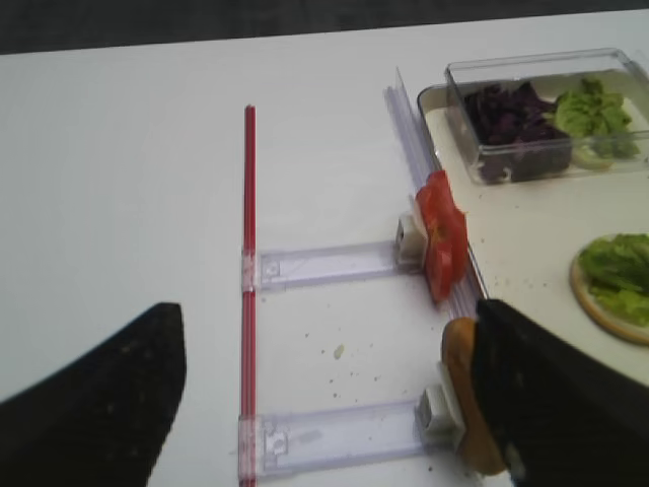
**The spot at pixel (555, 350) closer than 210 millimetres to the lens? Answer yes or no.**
yes

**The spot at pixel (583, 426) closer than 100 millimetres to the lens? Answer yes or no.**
yes

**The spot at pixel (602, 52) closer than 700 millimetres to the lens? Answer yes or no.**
yes

